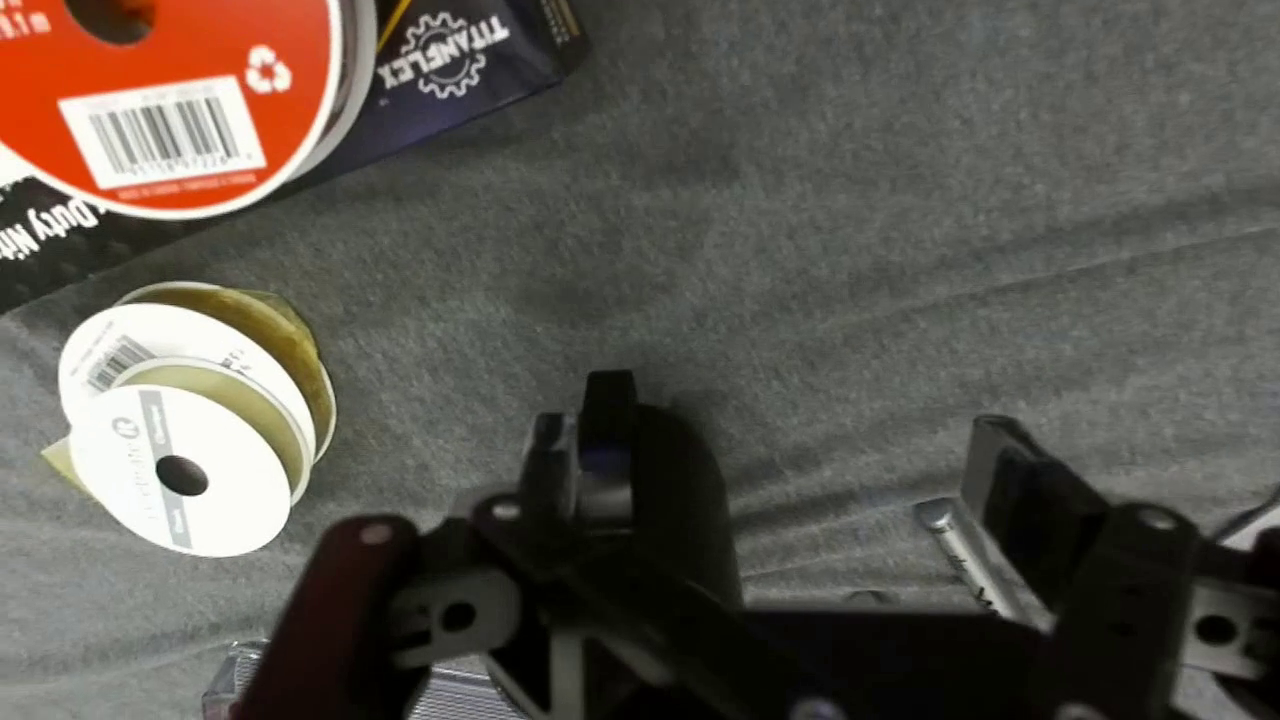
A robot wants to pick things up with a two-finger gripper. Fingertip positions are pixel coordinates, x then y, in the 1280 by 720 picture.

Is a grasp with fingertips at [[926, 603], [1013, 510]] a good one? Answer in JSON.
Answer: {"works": false, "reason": "slips"}

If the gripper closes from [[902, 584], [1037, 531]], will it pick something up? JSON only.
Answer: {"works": true}

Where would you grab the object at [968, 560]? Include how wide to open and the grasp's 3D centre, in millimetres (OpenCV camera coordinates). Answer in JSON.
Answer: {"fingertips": [[931, 579], [1006, 542]], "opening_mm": 38, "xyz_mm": [151, 91, 339]}

